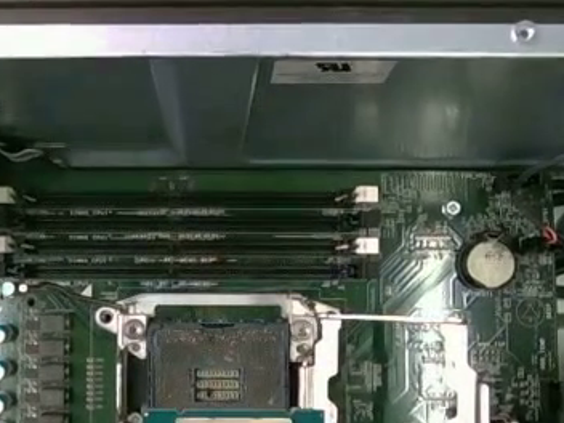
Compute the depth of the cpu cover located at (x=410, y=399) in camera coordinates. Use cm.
26.9 cm
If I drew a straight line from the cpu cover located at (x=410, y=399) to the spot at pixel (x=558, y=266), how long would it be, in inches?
3.5 in
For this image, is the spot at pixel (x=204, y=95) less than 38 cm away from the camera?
Yes
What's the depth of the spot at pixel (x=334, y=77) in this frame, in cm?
17.4 cm
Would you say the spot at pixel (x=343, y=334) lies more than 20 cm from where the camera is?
Yes
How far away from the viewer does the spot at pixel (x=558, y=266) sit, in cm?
29.5 cm
